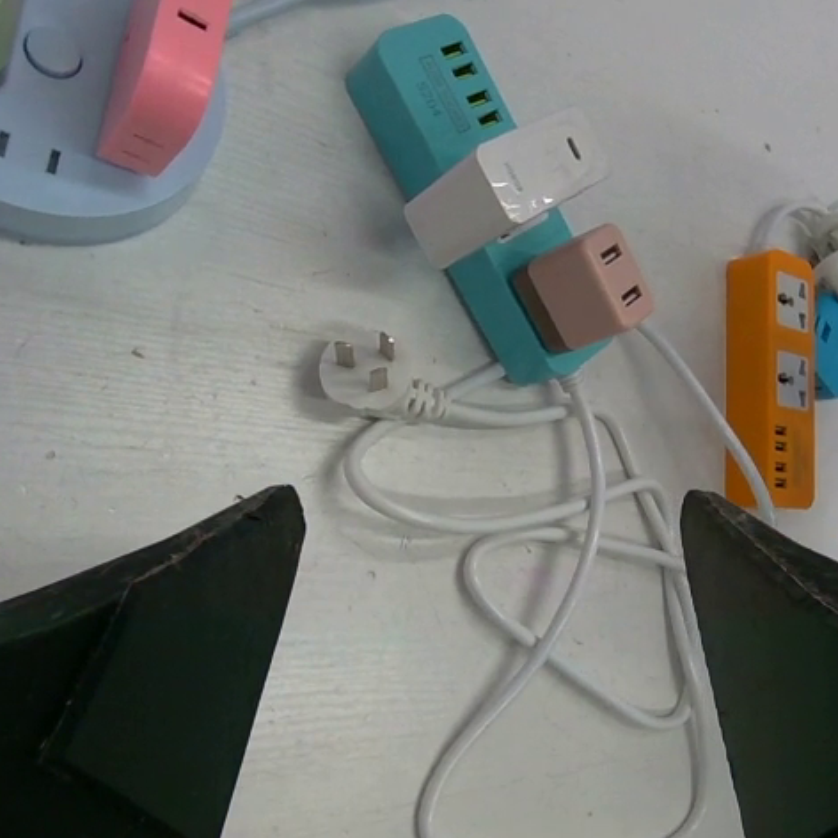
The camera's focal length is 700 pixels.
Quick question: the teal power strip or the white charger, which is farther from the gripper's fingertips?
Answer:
The teal power strip
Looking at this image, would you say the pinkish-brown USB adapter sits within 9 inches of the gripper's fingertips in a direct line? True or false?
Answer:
True
